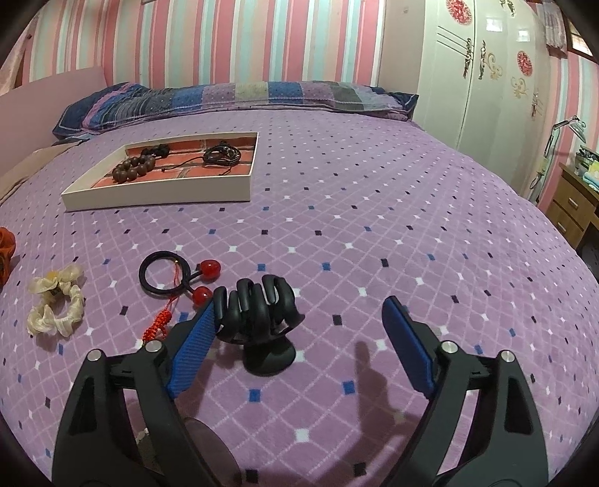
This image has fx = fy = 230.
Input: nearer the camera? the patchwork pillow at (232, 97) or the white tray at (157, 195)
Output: white tray
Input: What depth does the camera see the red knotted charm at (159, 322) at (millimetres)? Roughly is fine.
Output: 110
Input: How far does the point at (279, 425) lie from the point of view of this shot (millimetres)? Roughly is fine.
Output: 91
